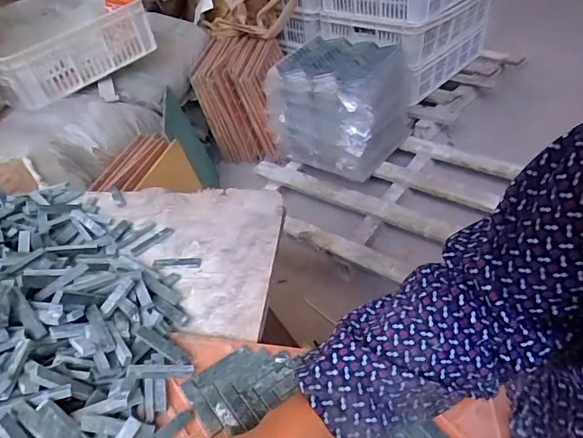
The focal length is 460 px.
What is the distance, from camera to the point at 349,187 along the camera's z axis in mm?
1342

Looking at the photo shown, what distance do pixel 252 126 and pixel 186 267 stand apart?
1.07 meters

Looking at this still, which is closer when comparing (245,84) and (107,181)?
(107,181)

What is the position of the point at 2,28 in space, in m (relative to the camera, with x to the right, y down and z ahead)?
(-0.902, -0.597, 1.435)

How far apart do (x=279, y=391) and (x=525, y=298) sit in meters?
0.25

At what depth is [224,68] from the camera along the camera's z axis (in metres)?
1.53

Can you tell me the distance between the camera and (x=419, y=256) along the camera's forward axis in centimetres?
108.3

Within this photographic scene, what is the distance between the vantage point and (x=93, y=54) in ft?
4.12

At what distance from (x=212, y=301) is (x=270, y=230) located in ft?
0.44

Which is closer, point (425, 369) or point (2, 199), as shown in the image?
point (425, 369)

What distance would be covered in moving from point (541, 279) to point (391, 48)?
1.11m

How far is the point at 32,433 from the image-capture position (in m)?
0.39

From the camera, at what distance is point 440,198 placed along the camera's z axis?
4.139 feet

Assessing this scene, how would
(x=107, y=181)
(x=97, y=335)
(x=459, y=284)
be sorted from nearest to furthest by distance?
(x=459, y=284), (x=97, y=335), (x=107, y=181)

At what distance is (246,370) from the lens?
471 millimetres

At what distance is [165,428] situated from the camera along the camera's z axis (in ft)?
1.37

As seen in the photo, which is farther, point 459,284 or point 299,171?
point 299,171

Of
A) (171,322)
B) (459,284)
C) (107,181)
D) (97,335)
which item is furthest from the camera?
(107,181)

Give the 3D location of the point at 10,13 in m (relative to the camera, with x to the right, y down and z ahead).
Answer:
(-0.897, -0.656, 1.467)

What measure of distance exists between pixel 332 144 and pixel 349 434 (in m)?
1.03

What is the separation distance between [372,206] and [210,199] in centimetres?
64.9

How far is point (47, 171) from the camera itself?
39.39 inches

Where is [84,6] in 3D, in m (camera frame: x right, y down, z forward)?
(-0.667, -0.684, 1.477)
